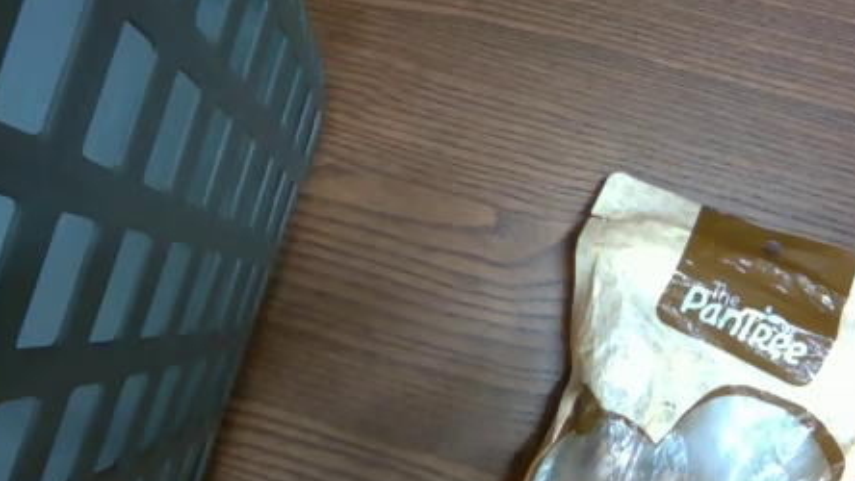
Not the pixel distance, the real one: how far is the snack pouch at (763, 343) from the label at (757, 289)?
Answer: Around 0.023 metres.
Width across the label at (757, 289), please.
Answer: Around 0.070 metres.
